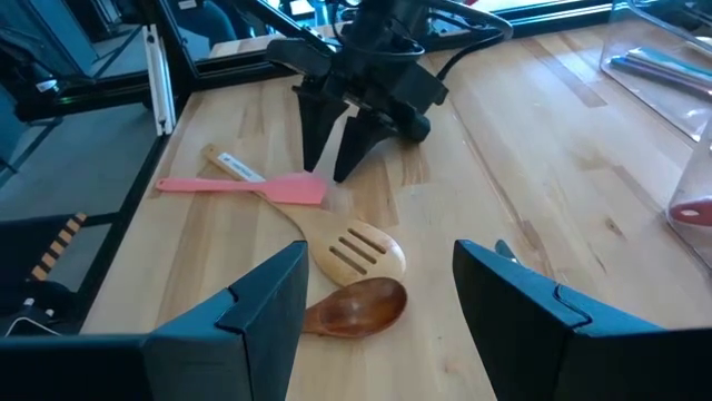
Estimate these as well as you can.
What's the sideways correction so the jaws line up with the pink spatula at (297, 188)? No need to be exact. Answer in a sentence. That's 3 in to the left.
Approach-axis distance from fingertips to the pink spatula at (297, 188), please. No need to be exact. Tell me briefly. Estimated 10 in.
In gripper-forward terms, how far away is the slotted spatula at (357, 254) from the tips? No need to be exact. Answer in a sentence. It's 7 in.
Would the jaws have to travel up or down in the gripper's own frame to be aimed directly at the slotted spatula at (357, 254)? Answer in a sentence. It's down in the gripper's frame.
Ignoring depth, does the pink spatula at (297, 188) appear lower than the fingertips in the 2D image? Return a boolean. False.
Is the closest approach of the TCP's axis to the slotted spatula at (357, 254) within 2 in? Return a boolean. False
